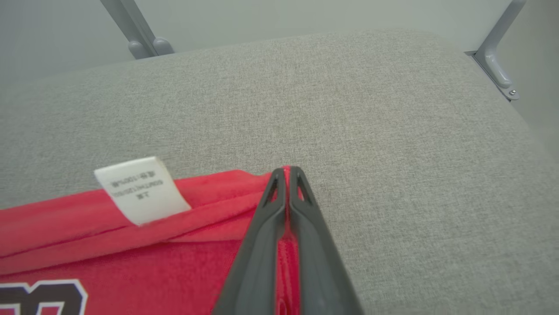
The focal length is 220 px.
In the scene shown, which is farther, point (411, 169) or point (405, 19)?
point (405, 19)

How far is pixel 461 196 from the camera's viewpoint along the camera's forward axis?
0.155 meters

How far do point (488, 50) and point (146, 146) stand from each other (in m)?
0.939

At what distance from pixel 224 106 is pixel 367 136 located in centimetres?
13.5

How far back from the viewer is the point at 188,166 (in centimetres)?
17.5

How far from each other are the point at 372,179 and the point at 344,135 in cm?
4.4

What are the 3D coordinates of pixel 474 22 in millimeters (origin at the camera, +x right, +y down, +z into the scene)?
(541, -378, 569)

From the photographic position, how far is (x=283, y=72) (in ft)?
0.767

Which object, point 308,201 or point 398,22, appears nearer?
point 308,201

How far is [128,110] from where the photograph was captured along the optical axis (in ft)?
0.703

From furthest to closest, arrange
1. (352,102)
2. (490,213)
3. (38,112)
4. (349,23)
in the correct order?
(349,23)
(38,112)
(352,102)
(490,213)

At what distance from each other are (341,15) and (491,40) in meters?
0.488

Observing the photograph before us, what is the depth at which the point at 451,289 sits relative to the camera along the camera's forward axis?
4.98 inches

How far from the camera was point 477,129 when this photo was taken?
0.612 feet

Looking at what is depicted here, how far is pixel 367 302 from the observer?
12.6 centimetres

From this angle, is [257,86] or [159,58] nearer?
[257,86]

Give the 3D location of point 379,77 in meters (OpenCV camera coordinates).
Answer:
(0.103, -0.083, 0.222)

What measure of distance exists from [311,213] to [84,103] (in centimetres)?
28.0

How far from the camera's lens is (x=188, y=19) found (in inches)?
19.53

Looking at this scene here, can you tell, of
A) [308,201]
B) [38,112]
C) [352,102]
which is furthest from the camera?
[38,112]

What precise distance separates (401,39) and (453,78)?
0.083 m

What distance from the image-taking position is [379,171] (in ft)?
0.547

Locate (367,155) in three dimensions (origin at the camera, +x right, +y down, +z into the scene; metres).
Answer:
(0.071, -0.002, 0.175)
